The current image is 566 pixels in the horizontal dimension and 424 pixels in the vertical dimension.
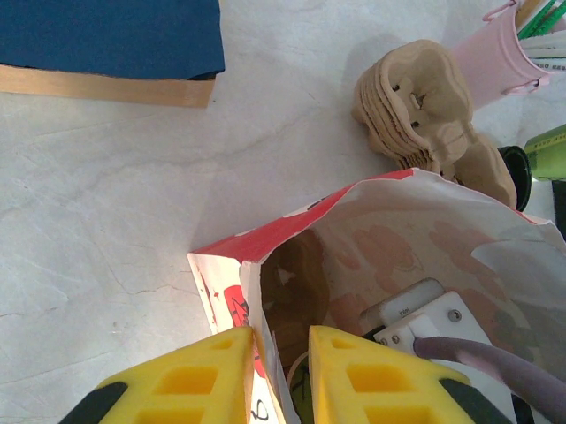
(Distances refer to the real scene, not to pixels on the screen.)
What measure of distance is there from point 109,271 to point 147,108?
159mm

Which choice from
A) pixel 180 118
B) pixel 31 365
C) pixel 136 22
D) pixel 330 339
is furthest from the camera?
pixel 180 118

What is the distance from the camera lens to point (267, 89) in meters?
0.384

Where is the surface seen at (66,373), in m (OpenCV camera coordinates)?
(-0.177, 0.134, 0.288)

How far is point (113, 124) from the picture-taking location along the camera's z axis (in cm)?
32.5

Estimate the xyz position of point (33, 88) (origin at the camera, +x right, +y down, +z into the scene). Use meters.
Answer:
(-0.208, -0.106, 0.292)

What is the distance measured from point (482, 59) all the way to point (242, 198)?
0.325 metres

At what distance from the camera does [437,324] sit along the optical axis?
6.05 inches

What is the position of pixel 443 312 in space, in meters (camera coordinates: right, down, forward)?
(0.075, 0.045, 0.157)

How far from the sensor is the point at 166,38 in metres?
0.308

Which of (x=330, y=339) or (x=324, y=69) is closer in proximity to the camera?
(x=330, y=339)

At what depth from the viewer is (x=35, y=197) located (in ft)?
0.973

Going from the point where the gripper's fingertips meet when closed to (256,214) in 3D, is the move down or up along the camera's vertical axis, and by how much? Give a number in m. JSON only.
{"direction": "up", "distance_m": 0.034}

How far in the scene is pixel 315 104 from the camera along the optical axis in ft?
1.319

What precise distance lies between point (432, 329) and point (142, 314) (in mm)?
254

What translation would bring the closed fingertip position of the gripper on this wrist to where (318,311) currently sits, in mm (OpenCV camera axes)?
(40, 62, 251)

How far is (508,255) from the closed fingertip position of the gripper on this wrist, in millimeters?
137

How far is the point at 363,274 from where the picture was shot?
30.0 cm

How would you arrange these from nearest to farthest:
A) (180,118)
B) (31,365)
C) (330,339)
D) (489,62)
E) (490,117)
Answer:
(330,339) < (31,365) < (180,118) < (489,62) < (490,117)

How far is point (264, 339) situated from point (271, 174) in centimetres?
29.0

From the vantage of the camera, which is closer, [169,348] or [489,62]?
[169,348]

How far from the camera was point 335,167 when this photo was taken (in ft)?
1.315

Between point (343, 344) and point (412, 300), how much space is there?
9.6cm

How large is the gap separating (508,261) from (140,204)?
290 mm

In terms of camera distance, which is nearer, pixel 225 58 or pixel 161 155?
pixel 161 155

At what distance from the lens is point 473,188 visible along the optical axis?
1.290ft

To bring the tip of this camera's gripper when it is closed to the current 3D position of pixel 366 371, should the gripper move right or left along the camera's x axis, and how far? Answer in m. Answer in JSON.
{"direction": "right", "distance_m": 0.017}
